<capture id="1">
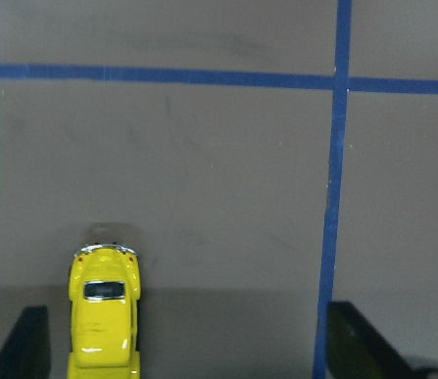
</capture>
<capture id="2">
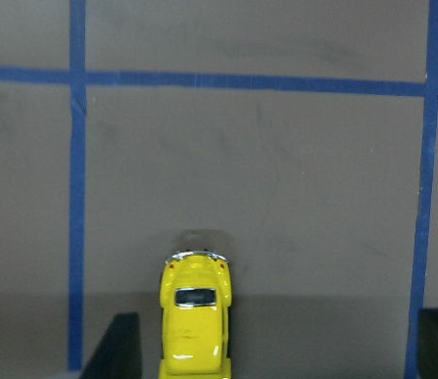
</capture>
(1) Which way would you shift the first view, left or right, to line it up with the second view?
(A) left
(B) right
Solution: (B)
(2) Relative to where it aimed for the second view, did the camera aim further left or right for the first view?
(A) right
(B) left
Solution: (A)
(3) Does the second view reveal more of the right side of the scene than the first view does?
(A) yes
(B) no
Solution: (B)
